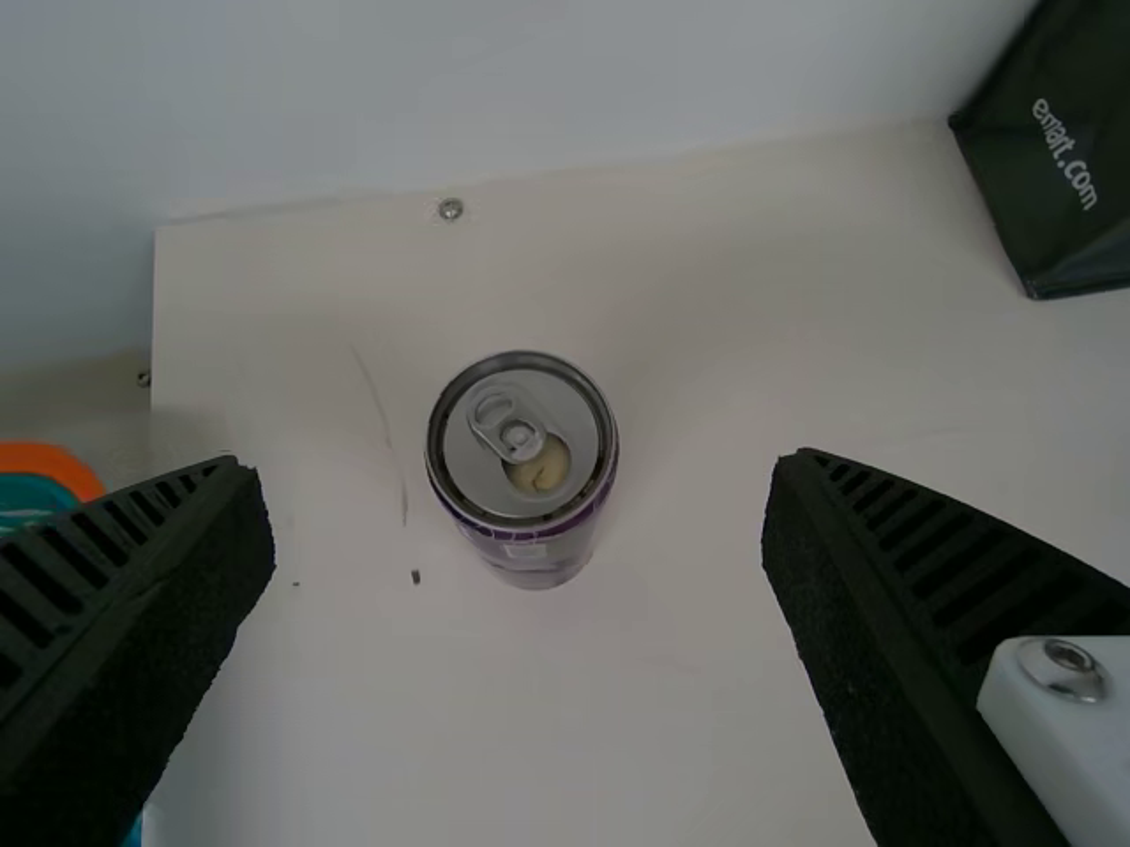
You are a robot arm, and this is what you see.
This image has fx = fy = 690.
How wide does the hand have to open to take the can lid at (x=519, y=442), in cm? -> 4
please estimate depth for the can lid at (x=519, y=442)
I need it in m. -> 0.20
